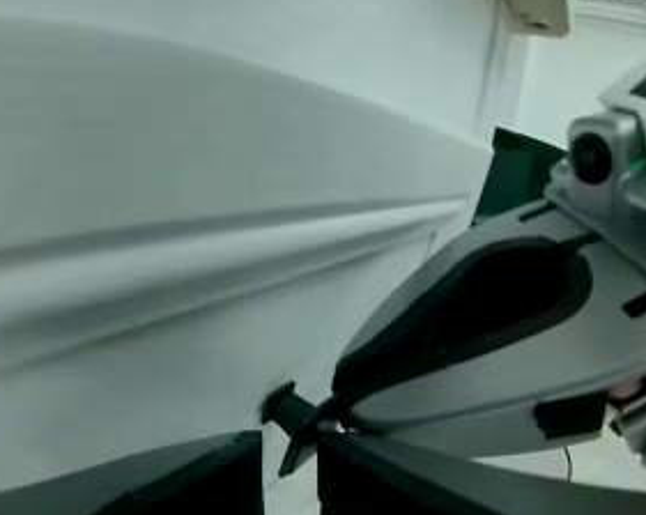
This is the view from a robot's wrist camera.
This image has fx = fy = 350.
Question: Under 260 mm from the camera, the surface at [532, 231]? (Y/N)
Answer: Y

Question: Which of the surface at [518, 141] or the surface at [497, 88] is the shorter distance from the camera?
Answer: surface at [497, 88]

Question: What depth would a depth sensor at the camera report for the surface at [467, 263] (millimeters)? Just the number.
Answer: 117

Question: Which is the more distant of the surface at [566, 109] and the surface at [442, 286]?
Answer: surface at [566, 109]

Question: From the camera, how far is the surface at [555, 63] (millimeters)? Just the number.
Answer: 3073

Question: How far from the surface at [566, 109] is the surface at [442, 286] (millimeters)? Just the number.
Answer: 4188

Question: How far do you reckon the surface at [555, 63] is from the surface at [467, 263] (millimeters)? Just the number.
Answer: 4325

